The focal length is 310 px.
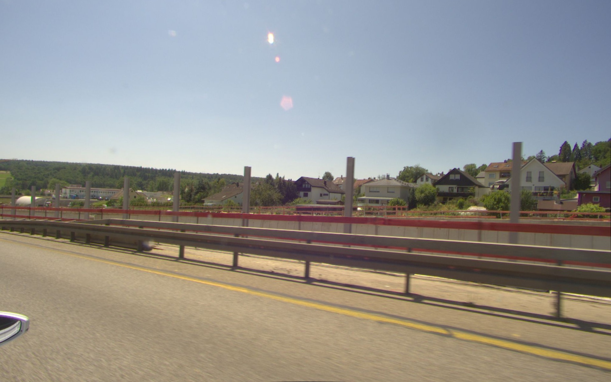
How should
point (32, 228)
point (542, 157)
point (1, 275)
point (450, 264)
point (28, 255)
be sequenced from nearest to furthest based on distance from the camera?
point (1, 275) → point (28, 255) → point (32, 228) → point (450, 264) → point (542, 157)

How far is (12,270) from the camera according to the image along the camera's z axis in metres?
6.62

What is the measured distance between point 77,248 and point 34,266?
2.81 metres

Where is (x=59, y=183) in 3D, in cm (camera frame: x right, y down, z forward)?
(-1941, -103, 2456)

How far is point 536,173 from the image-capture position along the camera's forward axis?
6598cm

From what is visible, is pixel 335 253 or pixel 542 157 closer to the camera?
pixel 335 253

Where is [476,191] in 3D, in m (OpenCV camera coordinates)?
(40.40, -1.25, 73.87)

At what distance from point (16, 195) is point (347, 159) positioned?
115 ft

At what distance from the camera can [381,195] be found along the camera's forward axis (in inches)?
3085

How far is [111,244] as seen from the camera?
10.6 meters

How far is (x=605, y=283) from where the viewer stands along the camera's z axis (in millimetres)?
22697

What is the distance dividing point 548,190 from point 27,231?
80821 millimetres

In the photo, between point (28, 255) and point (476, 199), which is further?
point (476, 199)

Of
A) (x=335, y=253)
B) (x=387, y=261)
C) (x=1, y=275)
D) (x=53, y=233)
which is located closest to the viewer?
(x=1, y=275)

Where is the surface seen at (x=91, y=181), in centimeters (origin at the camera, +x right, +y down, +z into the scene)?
(-1516, -100, 2207)

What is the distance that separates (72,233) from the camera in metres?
12.0

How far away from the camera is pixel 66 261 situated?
774 cm

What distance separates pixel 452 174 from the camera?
2972 inches

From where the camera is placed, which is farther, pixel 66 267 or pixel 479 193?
pixel 479 193

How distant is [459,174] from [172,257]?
77.6m

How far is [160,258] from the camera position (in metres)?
8.07

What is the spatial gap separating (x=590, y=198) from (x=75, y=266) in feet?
221

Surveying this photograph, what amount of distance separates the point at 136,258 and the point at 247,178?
6.50 meters
